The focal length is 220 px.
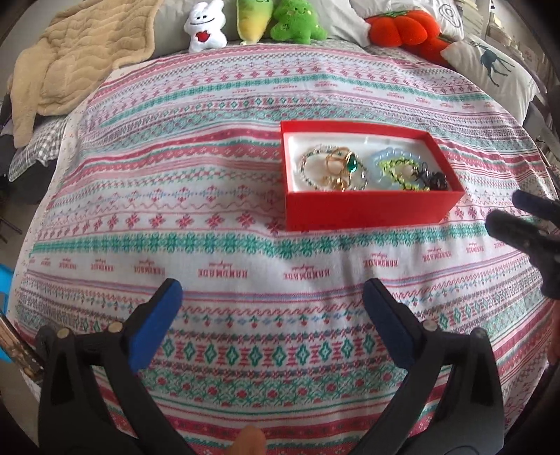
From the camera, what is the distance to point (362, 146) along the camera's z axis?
0.643ft

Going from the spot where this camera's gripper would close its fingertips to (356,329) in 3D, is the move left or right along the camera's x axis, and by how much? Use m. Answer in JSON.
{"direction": "right", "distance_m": 0.068}

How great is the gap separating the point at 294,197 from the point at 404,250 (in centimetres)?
12.2

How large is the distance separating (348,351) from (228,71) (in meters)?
0.45

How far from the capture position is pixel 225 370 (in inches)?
5.11

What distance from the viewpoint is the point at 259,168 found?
9.09 inches

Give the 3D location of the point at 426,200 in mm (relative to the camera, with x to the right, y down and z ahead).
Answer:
(135, -18, 152)

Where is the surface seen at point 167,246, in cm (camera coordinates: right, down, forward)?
(-8.9, 2.2, 16.9)

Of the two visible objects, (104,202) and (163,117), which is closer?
(104,202)

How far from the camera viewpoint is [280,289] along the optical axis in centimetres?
16.5

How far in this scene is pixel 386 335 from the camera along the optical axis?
0.250 ft

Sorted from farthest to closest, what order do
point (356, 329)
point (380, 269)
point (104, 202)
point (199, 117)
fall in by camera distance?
point (199, 117), point (104, 202), point (380, 269), point (356, 329)

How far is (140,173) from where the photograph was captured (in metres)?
0.22

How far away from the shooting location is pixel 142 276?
166 millimetres

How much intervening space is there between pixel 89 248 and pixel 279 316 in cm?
21.2

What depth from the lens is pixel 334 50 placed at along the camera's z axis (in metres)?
0.34

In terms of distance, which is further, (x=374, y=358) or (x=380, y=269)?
(x=380, y=269)

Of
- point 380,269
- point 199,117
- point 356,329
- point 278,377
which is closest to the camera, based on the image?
point 278,377

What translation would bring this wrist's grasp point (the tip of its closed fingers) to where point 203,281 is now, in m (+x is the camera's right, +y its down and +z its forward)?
(-0.054, 0.014, 0.032)

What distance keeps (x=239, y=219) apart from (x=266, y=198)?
0.04 meters

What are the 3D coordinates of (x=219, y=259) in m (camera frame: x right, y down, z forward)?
(-0.042, 0.031, 0.169)

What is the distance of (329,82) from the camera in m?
0.30

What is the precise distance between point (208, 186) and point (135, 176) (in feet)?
0.35

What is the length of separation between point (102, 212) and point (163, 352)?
0.541 ft

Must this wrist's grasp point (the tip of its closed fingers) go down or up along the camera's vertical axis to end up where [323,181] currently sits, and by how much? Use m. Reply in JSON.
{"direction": "up", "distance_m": 0.068}

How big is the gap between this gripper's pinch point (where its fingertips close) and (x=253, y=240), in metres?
0.05

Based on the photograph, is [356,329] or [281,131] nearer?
[356,329]
